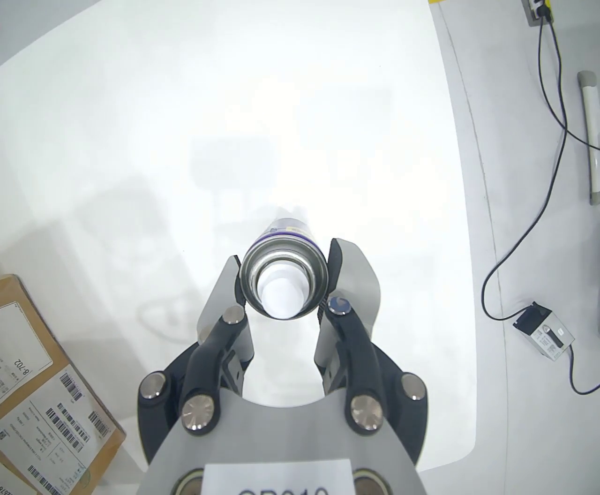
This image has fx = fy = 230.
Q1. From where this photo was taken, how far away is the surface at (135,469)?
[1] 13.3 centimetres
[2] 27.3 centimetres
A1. 2

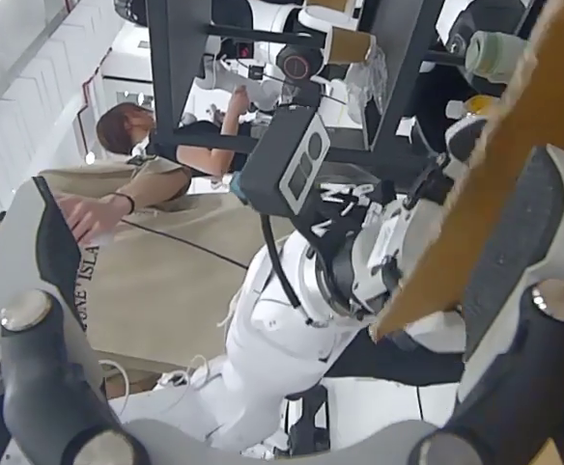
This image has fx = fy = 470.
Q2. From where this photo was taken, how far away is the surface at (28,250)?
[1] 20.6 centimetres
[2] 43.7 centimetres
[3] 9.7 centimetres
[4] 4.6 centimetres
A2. 3

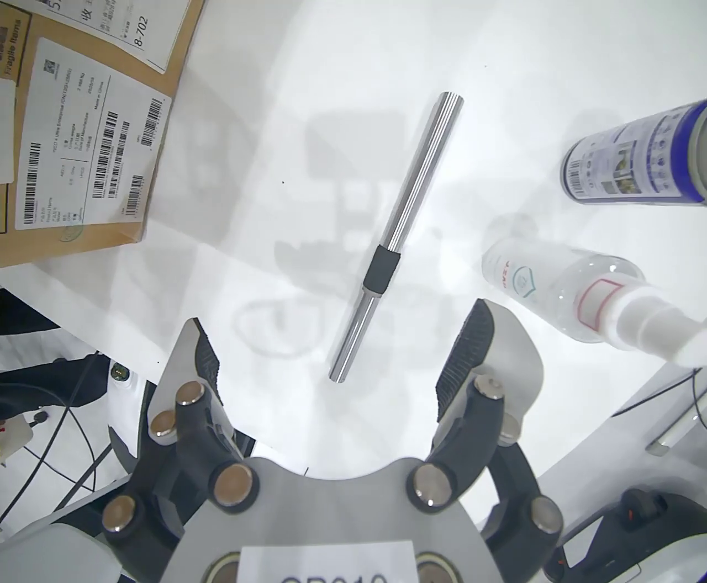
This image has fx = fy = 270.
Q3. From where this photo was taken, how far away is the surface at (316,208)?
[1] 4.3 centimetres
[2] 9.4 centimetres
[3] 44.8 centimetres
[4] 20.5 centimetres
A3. 4

